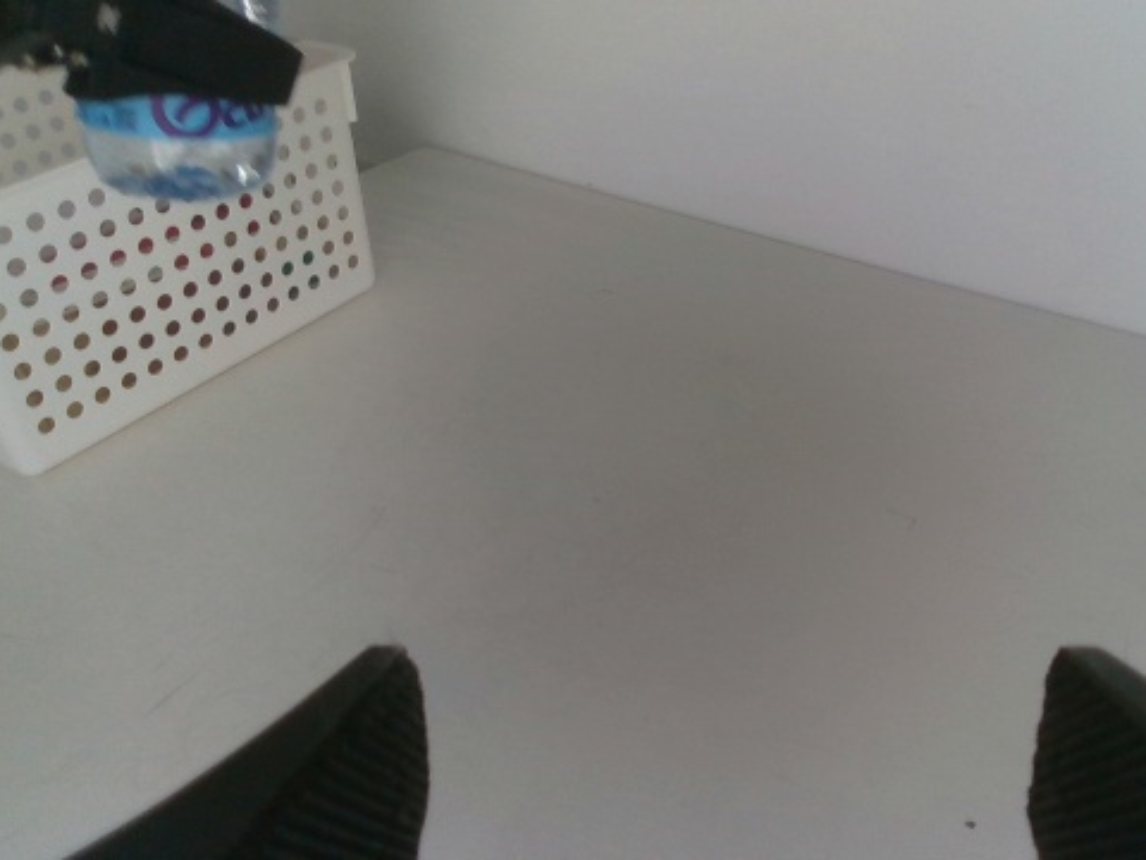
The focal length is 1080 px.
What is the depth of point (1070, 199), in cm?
58.0
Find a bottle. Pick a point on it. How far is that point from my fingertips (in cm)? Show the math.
Where the fingertips would meet: pixel (726, 727), depth ≈ 11.9 cm
Bottle: pixel (180, 146), depth ≈ 35.6 cm
Ahead = object depth − fingertip depth = 35.6 − 11.9 = 23.7 cm
Right of the fingertips ≈ -16.5 cm
Down from the fingertips ≈ -12.7 cm
Total distance = √(ahead² + right² + down²) = √(23.7² + (-16.5)² + (-12.7)²) = 31.5 cm
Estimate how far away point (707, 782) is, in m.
0.37
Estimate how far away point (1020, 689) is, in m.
0.40
